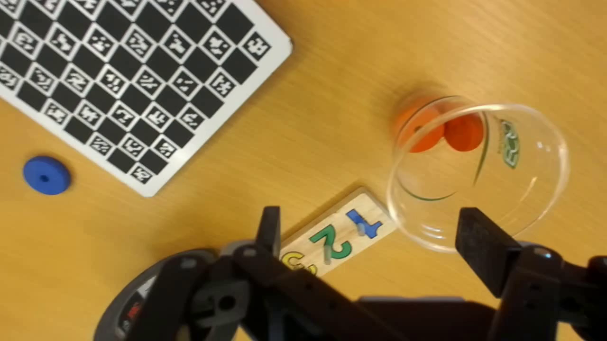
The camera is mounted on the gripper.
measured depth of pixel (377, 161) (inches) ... 12.1
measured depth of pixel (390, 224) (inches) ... 12.9
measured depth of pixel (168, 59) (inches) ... 9.9
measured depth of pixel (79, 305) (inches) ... 16.4
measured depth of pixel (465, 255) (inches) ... 6.2
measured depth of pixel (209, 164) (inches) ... 12.3
